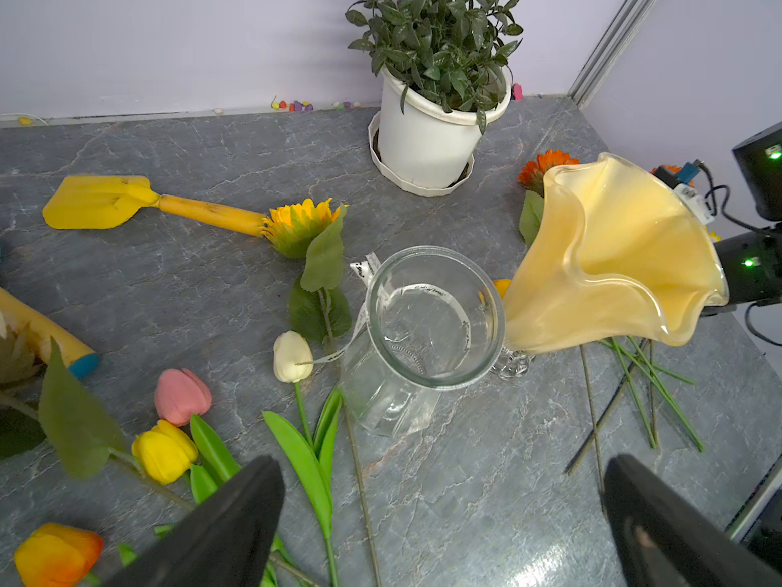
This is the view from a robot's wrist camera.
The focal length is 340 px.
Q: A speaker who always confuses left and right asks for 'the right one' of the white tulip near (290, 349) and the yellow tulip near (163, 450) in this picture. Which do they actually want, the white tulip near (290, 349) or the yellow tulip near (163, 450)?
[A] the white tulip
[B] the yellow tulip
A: [B] the yellow tulip
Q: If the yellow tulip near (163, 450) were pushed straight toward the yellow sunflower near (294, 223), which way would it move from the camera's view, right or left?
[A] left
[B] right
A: [B] right
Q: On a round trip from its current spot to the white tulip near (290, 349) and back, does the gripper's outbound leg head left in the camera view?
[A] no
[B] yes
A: [B] yes
